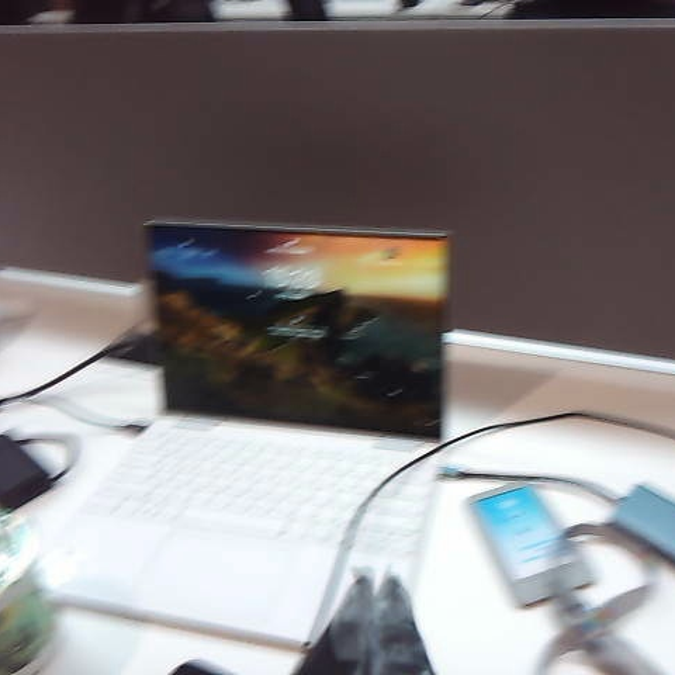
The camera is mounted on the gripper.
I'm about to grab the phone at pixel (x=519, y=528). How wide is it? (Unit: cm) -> about 5.9 cm
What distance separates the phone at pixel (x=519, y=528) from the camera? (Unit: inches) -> about 20.5 in
